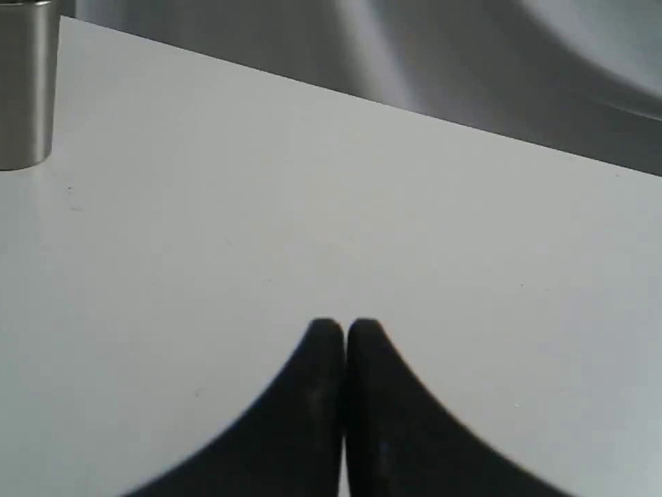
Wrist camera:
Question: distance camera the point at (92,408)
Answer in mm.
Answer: 305

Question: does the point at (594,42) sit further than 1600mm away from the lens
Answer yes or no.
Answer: No.

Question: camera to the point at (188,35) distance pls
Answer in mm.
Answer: 1295

